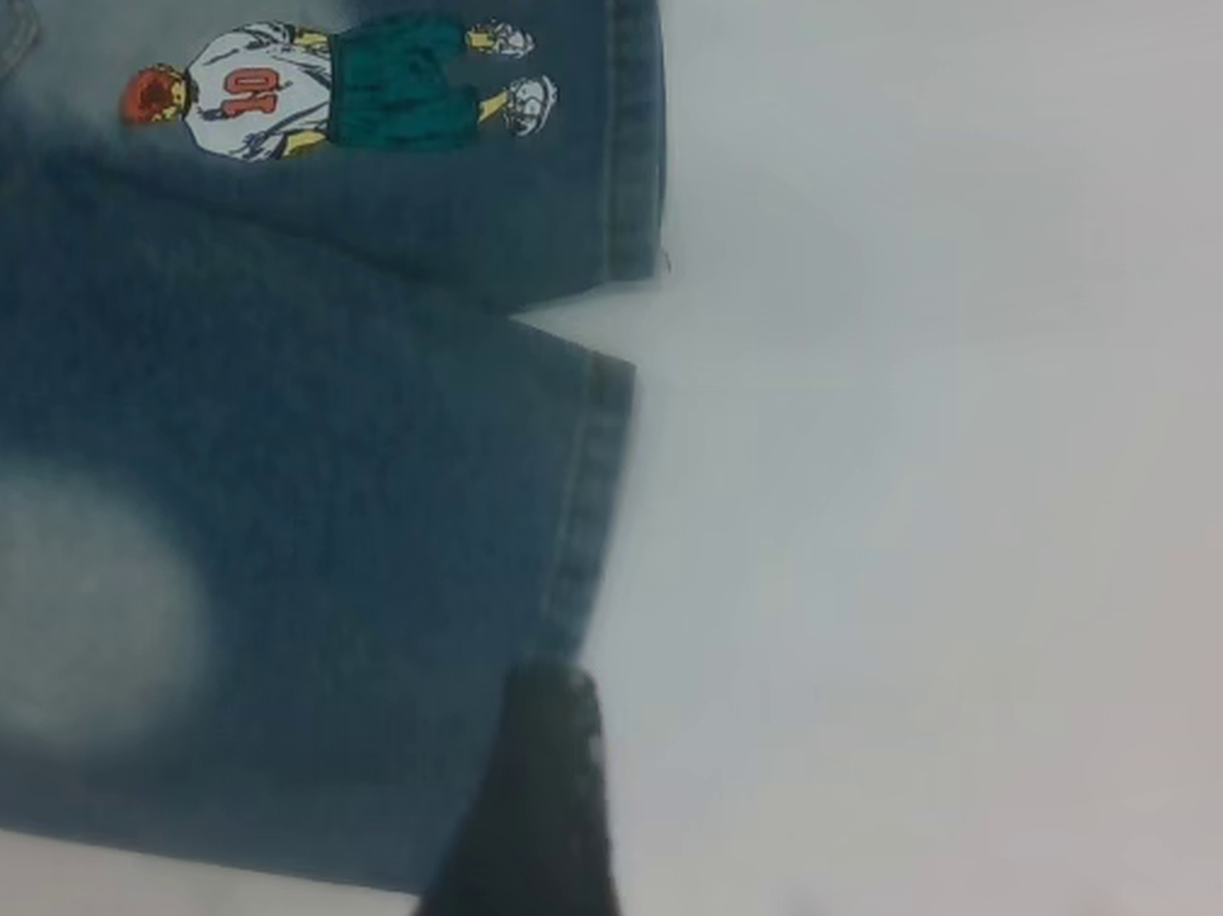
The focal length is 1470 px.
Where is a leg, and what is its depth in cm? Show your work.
Location: (161, 548)
Edges: (63, 835), (172, 200)
Apparent span = √((172 − 63)² + (835 − 200)²) = 644 px
True span ≈ 23.1 cm
Depth = focal length × true span / apparent span = 1470 × 23.1 / 644 = 52.7 cm
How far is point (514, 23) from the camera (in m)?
0.579
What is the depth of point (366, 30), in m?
0.589
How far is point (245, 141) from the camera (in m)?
0.577
